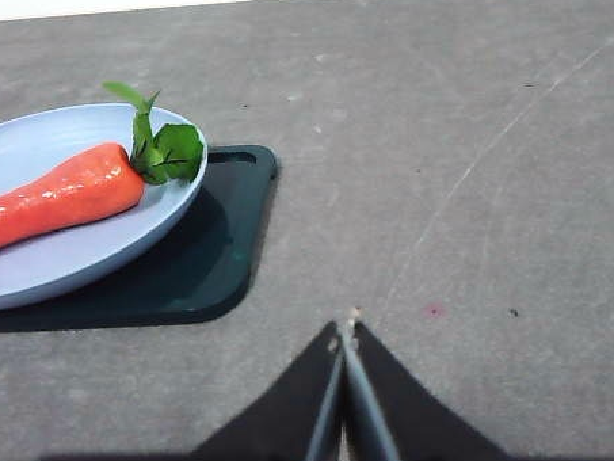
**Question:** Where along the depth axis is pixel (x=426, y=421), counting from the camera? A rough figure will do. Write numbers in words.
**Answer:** nine centimetres

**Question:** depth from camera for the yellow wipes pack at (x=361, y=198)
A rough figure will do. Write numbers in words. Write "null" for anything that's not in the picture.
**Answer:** null

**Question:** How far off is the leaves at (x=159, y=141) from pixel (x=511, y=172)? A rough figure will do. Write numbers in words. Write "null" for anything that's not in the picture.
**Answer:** twenty-one centimetres

